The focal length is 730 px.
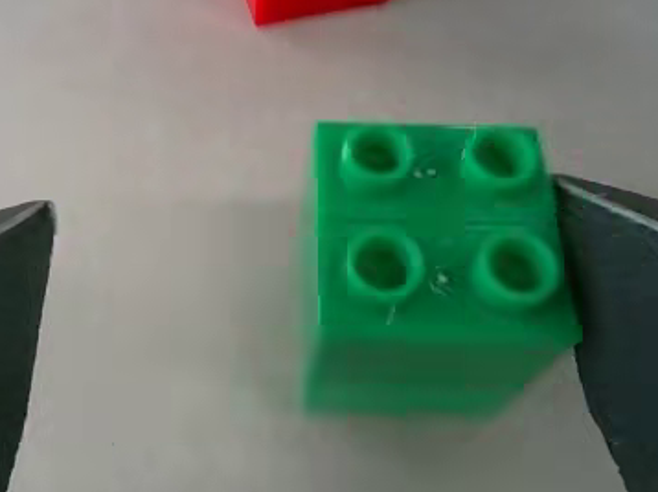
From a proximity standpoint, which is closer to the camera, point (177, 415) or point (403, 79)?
point (177, 415)

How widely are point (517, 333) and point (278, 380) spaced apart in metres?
0.044

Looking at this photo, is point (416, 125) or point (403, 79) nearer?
point (416, 125)

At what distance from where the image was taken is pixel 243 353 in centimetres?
12.1

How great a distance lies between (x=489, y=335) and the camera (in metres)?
0.091

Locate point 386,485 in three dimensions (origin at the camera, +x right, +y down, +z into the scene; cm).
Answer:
(0.8, 3.6, 11.5)

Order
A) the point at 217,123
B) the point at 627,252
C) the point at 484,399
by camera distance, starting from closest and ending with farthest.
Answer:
the point at 627,252, the point at 484,399, the point at 217,123

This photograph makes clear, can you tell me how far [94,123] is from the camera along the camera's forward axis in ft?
0.449

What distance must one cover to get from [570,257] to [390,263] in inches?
0.91

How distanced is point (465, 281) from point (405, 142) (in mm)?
20

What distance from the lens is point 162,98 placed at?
5.56 inches

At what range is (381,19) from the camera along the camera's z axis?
0.156 meters

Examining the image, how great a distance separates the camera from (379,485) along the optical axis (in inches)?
4.54

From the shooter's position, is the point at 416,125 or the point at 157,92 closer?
the point at 416,125

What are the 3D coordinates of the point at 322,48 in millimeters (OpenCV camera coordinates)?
(-1, -42, 151)

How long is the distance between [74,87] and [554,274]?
0.099m

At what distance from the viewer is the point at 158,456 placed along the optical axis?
112mm

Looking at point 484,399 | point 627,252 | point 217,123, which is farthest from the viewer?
point 217,123

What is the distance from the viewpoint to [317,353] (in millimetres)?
96

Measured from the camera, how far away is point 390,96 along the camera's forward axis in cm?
14.7

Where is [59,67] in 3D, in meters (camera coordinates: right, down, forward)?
(-0.056, -0.037, 0.142)

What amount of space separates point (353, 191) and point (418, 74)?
0.062 meters

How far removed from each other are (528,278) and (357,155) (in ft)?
0.086
